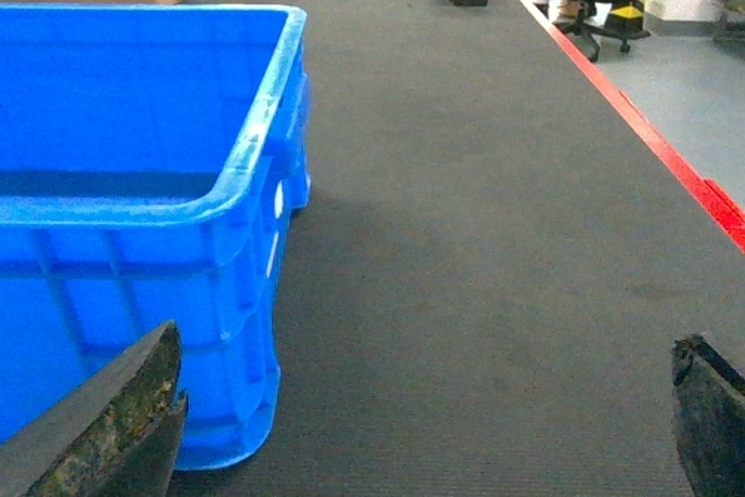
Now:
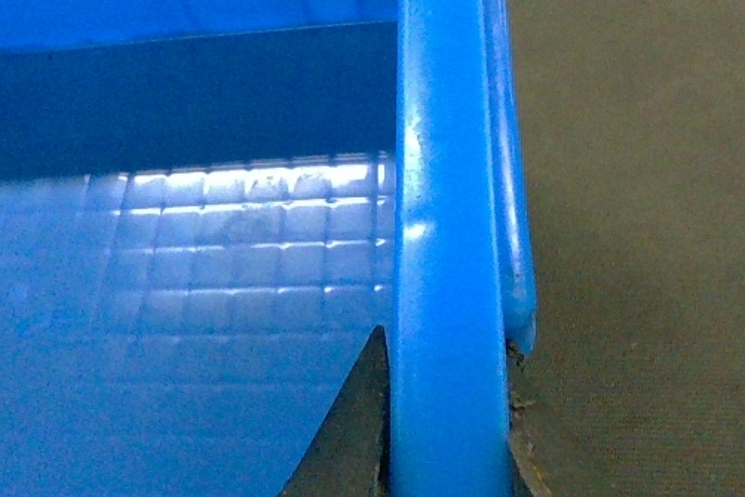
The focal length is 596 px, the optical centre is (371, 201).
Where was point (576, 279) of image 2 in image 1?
[398, 239]
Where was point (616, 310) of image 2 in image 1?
[421, 253]
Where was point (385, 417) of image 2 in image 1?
on the gripper
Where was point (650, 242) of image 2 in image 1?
[449, 224]
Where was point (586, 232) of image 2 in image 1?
[410, 219]
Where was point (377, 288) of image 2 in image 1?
hidden
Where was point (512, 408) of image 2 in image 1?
on the gripper
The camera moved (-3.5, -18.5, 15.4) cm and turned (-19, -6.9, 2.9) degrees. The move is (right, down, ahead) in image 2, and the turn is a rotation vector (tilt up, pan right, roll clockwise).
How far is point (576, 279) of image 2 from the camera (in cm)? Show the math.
Match in image 1: (398, 239)
Lens distortion: small
Corrected for the turn = (398, 239) rotated by (19, 6.9, -2.9) degrees = (470, 33)
Disparity in y = 33 - 279 = -246 px
Pixels from centre = 33 - 201 = -168 px
Depth = (focal length * move down - pixels from centre * move ahead) / disparity = (596 * (-18.5) - (-168) * 15.4) / (-246) = (-11026 - (-2587.2)) / (-246) = -8438.8 / (-246) = 34.3 cm
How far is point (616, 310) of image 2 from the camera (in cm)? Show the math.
Match in image 1: (421, 253)
Lens distortion: small
Corrected for the turn = (421, 253) rotated by (19, 6.9, -2.9) degrees = (495, 47)
Disparity in y = 47 - 310 = -263 px
Pixels from centre = 47 - 201 = -154 px
Depth = (focal length * move down - pixels from centre * move ahead) / disparity = (596 * (-18.5) - (-154) * 15.4) / (-263) = (-11026 - (-2371.6)) / (-263) = -8654.4 / (-263) = 32.9 cm
